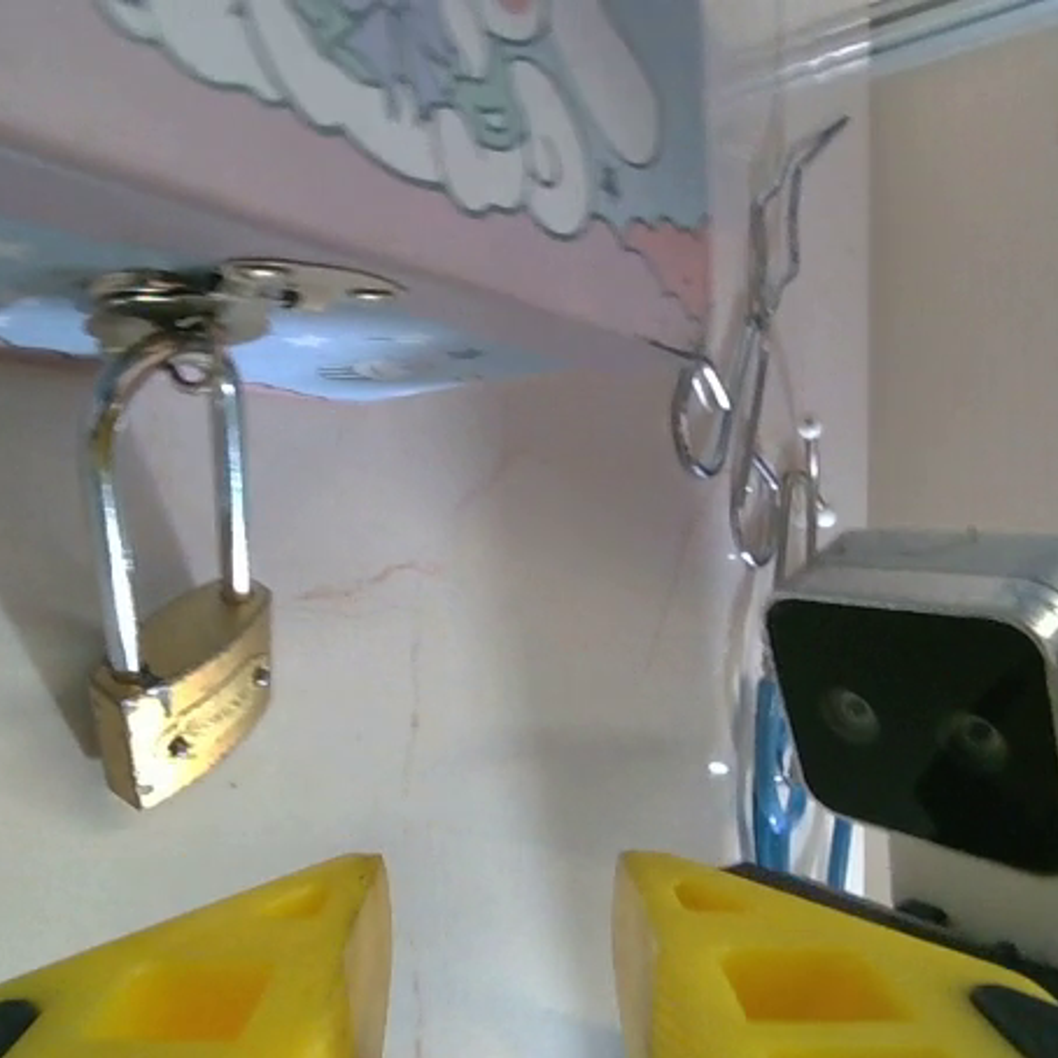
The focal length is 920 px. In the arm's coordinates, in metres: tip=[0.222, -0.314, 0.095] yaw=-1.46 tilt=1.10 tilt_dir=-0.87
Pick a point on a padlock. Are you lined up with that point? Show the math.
Padlock: at (185, 700)
Spot straight below the gripper: (51, 819)
Offset right in the image ≈ 0.008 m
Offset up in the image ≈ 0.018 m
Image right, in the arm's axes = (cos(yaw), sin(yaw)) = (cos(-1.46), sin(-1.46)) = (0.111, -0.994)
Image up, in the arm's axes = (-sin(yaw), cos(yaw)) = (0.994, 0.111)
Move = offset right × image right + offset up × image up = 0.008 × (0.111, -0.994) + 0.018 × (0.994, 0.111) = (0.019, -0.006) m
New position = tip + move = (0.222, -0.314) + (0.019, -0.006) = (0.241, -0.320) m
Distance to move = √(0.019² + (-0.006)²) = 0.01992 m
Lined up (within 0.02 m)? 0.01992 < 0.02, so yes
